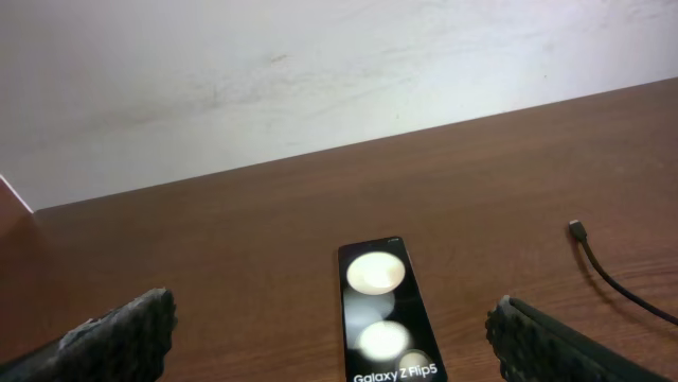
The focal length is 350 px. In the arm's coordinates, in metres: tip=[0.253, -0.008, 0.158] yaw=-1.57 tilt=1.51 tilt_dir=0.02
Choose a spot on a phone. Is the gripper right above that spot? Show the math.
Phone: pixel (392, 353)
Spot straight below the gripper: below the picture
Error right in the picture ≈ 0.007 m
Error up in the picture ≈ 0.098 m
Picture right, in the arm's axes = (cos(yaw), sin(yaw)) = (cos(-1.57), sin(-1.57)) = (0.001, -1.000)
Picture up, in the arm's axes = (-sin(yaw), cos(yaw)) = (1.000, 0.001)
Move = error right × picture right + error up × picture up = 0.007 × (0.001, -1.000) + 0.098 × (1.000, 0.001) = (0.098, -0.007) m
New position = tip + move = (0.253, -0.008) + (0.098, -0.007) = (0.351, -0.015) m
Distance to move = √(0.098² + (-0.007)²) = 0.098 m
Lined up (within 0.02 m)? 0.098 ≥ 0.02, so no
